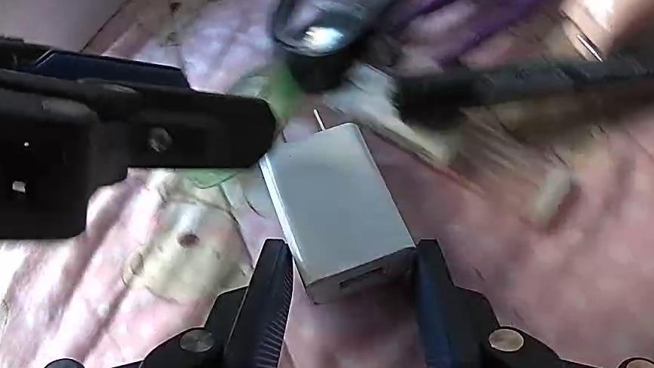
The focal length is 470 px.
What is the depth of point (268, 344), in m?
0.085
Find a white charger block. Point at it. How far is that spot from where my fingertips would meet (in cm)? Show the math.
Where the fingertips would meet: pixel (353, 262), depth ≈ 12.9 cm
White charger block: pixel (339, 211), depth ≈ 11.8 cm
Ahead = object depth - fingertip depth = 11.8 - 12.9 = -1.1 cm
Right of the fingertips ≈ -0.4 cm
Down from the fingertips ≈ -1.7 cm
Distance = √(ahead² + right² + down²) = √((-1.1)² + (-0.4)² + (-1.7)²) = 2.1 cm
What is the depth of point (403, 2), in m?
0.162
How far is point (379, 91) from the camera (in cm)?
15.2
